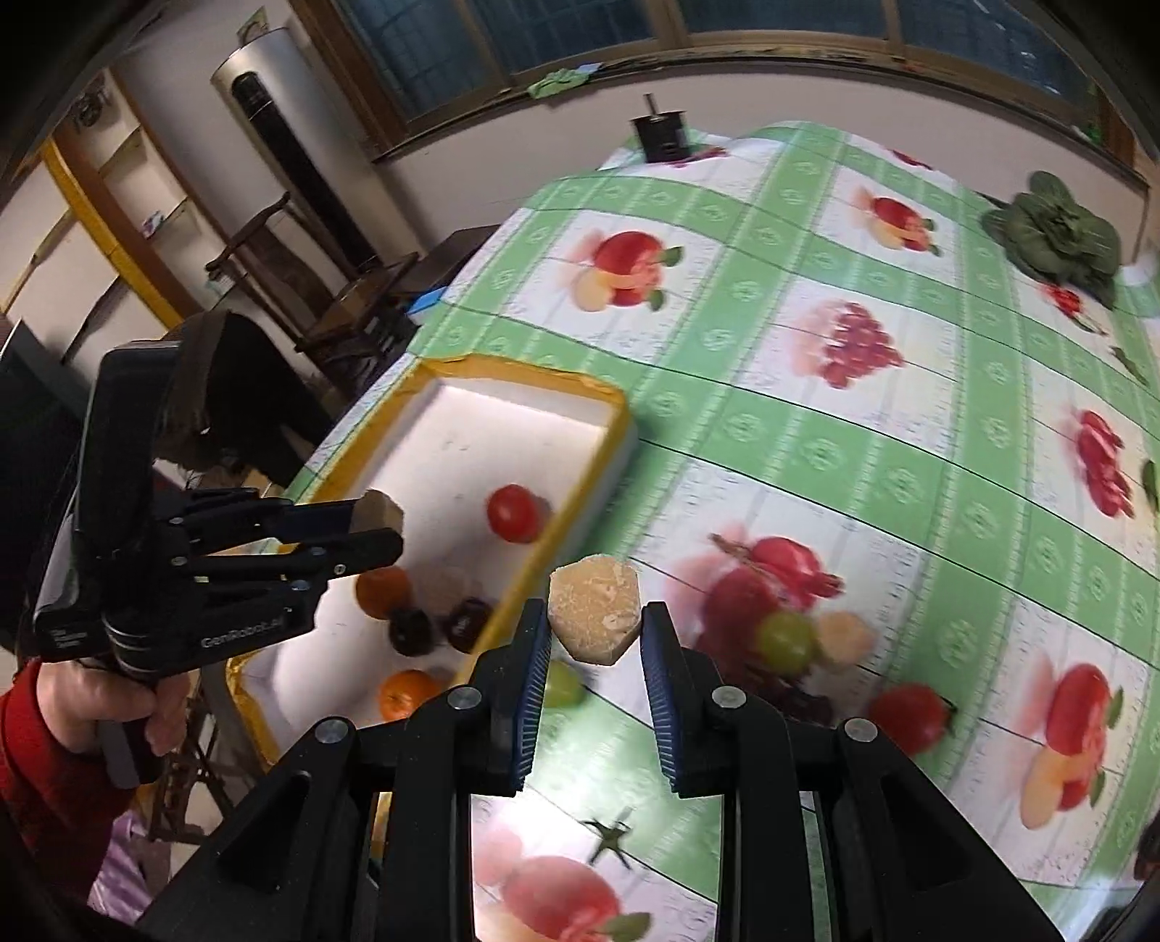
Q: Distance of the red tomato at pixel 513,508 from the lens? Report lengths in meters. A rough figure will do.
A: around 0.23 meters
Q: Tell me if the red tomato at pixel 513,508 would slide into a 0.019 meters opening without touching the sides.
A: no
